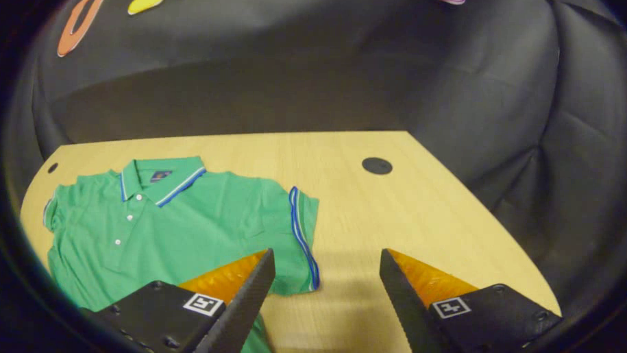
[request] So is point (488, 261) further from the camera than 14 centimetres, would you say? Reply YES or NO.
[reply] YES.
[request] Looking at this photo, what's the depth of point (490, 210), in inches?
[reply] Approx. 21.5 inches.
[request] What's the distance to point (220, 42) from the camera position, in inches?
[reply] Approx. 11.3 inches.
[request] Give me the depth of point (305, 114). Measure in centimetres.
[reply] Approx. 42.6 centimetres.
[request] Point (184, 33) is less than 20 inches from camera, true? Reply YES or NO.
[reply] YES.
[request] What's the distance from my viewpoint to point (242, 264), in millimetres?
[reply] Approx. 125 millimetres.
